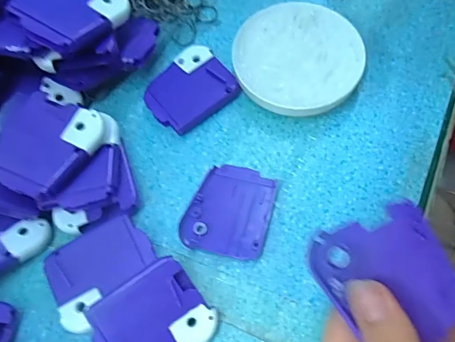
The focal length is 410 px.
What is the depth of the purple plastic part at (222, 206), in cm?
26.4
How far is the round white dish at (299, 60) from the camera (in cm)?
29.9
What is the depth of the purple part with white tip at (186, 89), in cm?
29.6
